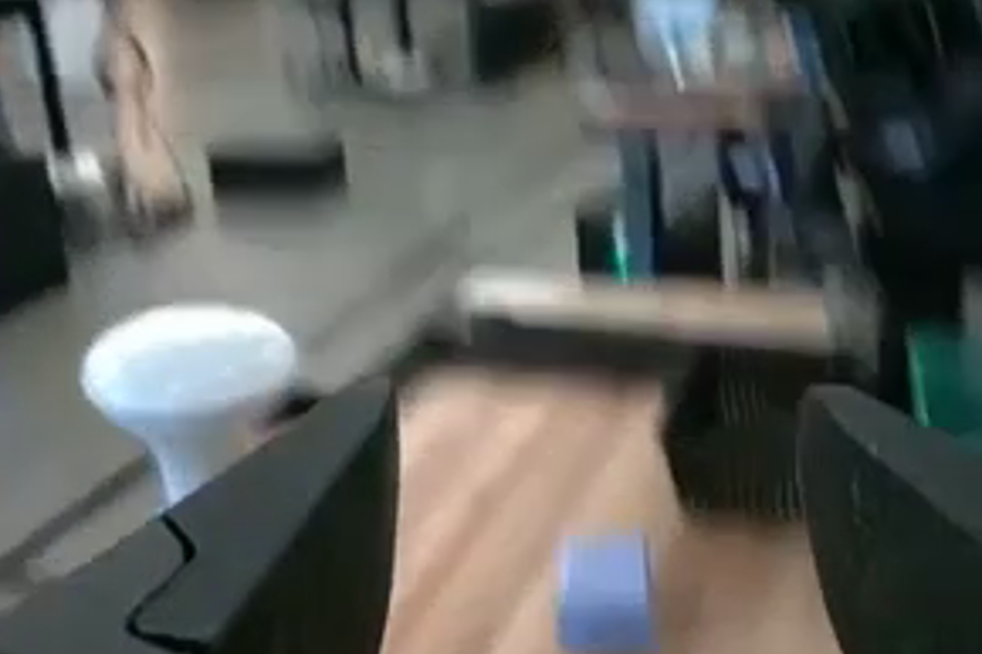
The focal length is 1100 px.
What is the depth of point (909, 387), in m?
0.662
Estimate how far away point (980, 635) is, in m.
0.074
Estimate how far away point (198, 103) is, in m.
4.507
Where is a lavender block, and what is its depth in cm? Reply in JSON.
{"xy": [607, 598], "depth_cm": 51.8}
